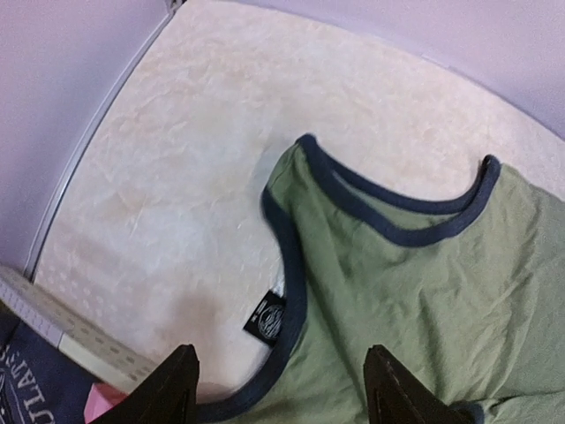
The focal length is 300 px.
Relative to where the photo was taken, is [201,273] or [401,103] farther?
[401,103]

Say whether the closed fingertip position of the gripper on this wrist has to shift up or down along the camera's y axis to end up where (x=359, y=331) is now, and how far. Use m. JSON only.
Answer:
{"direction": "down", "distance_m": 0.043}

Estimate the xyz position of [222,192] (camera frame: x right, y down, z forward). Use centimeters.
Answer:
(-5.0, -1.3, 25.3)

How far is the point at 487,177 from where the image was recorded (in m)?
0.271

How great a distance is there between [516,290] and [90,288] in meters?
0.424

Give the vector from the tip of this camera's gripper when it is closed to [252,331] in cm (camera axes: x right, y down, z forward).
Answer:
(-2.2, 4.4, 12.7)

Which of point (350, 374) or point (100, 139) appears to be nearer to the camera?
point (350, 374)

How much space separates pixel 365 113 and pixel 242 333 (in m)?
0.239

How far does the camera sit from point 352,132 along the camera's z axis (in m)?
0.283

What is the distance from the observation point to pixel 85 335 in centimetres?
17.9

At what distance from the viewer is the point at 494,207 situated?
0.904ft

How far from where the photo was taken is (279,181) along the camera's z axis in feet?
0.786

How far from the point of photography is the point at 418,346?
0.226 metres

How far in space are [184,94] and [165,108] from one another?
0.077 feet

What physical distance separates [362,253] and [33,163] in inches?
13.12

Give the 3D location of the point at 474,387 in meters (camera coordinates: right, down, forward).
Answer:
(0.185, 0.172, 0.209)

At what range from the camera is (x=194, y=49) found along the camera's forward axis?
0.300m

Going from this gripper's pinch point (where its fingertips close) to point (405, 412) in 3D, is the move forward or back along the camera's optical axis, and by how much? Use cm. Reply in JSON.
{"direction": "back", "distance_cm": 3.5}

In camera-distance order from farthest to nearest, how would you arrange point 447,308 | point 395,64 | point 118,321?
point 395,64 → point 447,308 → point 118,321

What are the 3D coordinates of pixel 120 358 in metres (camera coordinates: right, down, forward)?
(-0.117, 0.110, 0.179)

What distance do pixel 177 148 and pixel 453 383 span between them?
0.333 metres

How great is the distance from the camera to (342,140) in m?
0.279

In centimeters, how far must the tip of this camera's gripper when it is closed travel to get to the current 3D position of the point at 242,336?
13.9

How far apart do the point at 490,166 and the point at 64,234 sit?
1.425ft

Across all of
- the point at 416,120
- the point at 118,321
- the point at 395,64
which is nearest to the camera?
the point at 118,321

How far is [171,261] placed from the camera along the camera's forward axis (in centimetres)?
23.1

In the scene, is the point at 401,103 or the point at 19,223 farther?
the point at 401,103
